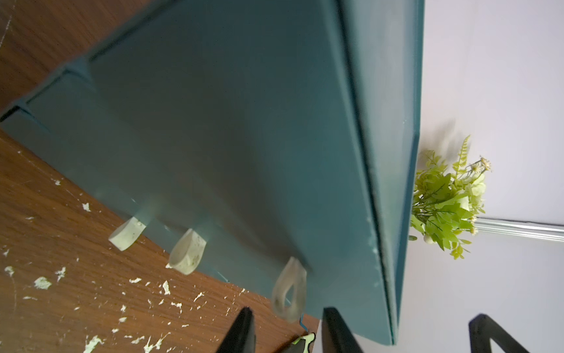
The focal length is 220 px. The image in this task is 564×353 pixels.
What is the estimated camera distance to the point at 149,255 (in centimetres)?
22.7

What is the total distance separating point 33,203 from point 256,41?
8.45 inches

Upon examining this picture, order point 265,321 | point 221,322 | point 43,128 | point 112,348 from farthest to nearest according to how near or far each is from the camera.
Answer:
point 265,321 > point 221,322 > point 112,348 > point 43,128

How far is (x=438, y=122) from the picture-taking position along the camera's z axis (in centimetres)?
47.5

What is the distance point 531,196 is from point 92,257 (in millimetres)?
829

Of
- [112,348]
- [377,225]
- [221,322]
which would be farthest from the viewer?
[221,322]

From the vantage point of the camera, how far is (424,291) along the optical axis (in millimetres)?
587

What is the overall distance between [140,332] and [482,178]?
2.017ft

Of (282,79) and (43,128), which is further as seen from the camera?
(43,128)

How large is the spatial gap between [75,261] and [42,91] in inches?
6.09

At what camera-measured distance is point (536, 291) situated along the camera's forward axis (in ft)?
1.644

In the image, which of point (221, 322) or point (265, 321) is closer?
point (221, 322)

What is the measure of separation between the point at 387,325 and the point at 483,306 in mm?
648

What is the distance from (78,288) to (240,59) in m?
0.236

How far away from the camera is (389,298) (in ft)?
0.310

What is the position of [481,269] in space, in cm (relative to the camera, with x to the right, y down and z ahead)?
(53.7, 23.4, 56.7)

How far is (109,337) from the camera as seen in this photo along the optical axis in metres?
0.198

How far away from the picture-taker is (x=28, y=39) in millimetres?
160

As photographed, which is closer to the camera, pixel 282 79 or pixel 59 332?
pixel 282 79

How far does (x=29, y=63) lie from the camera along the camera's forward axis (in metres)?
0.160

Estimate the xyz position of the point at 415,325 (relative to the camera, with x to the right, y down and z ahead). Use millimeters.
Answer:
(351, 365, 551)

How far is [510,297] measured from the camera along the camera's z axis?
513mm

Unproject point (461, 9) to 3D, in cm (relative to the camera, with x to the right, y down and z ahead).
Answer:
(27.0, -23.5, 33.5)
